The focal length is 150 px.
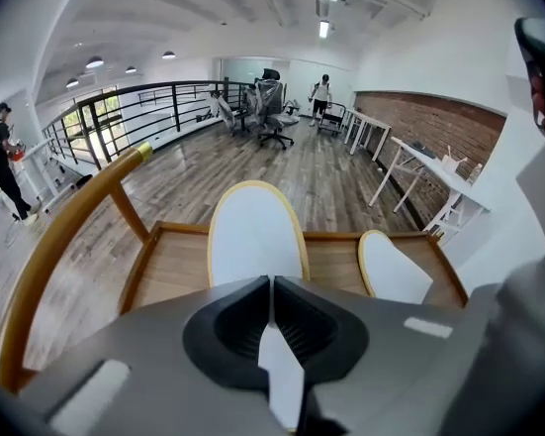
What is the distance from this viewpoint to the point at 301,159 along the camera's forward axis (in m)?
2.097

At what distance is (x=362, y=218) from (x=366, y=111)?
12.325 ft

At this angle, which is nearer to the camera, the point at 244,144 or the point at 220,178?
the point at 220,178

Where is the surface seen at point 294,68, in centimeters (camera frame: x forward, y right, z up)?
(360.1, 77.2, 496.0)

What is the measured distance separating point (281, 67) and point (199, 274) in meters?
6.241

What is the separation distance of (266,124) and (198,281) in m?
2.414

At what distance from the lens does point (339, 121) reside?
3.094 m

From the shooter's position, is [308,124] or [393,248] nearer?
[393,248]

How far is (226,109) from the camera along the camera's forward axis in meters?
2.111

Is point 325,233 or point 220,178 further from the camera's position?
point 220,178

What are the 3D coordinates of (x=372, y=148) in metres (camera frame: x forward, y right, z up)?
(2.732, 2.217, 1.497)

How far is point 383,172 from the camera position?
226.8 cm

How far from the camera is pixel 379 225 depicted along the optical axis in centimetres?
130.1

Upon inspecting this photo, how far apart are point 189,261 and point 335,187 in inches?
69.33

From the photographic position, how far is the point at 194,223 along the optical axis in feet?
3.593

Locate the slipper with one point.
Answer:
[256, 235]

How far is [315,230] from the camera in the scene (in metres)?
1.182

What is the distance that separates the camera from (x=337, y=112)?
3.739m
